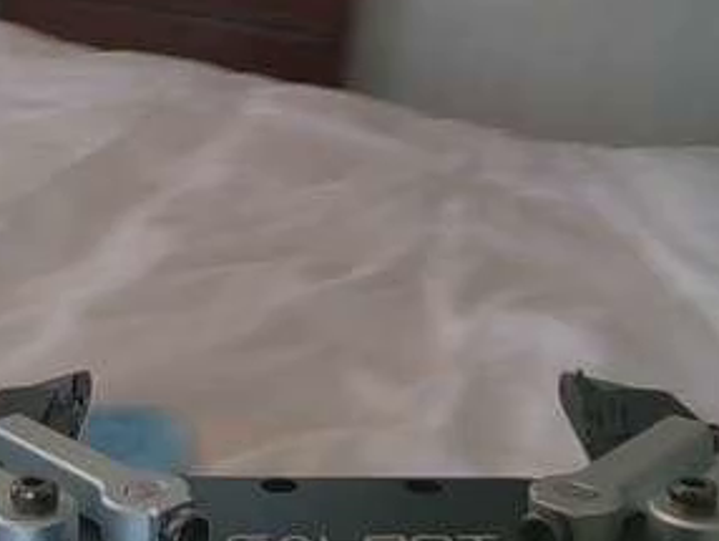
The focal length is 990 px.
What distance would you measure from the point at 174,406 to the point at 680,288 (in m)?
0.541

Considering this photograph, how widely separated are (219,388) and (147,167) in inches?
17.79

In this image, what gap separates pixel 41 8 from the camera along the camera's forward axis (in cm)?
299.4

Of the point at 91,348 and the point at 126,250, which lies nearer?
the point at 91,348

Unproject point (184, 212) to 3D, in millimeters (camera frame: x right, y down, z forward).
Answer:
(-167, -56, 927)

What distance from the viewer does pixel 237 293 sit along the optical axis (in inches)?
29.69

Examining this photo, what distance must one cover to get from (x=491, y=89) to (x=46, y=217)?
2851mm

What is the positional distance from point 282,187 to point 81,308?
422 millimetres

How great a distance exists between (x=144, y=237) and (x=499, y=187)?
0.566m

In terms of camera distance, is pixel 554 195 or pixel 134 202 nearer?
pixel 134 202

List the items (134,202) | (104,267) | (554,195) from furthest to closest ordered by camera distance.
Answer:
(554,195) → (134,202) → (104,267)

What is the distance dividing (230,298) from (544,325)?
245 mm

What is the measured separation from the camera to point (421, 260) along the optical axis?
0.940m

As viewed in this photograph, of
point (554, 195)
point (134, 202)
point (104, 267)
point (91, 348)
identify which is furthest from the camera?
point (554, 195)

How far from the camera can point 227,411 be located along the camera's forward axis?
618mm

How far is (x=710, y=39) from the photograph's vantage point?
134.04 inches

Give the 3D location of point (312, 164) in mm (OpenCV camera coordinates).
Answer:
(-56, -126, 1163)

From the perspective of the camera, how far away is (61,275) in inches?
29.24

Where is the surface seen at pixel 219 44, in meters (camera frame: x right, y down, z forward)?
(-0.436, -0.708, 3.003)

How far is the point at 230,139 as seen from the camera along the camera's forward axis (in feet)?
3.869

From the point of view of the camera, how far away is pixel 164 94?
4.302ft

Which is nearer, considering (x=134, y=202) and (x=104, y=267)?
(x=104, y=267)

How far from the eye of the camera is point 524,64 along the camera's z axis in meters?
3.475
